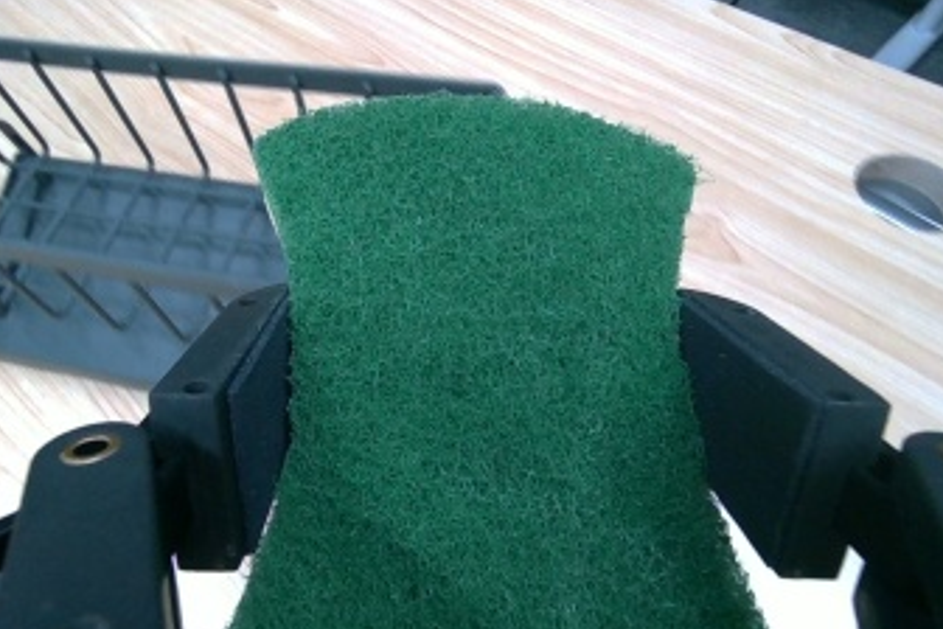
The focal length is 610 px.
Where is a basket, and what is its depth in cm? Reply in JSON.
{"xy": [57, 226], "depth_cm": 26.3}
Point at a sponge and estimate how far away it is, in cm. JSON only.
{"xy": [495, 512], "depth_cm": 7.7}
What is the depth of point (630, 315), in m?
0.083
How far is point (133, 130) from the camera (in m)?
0.252
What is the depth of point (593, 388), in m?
0.080
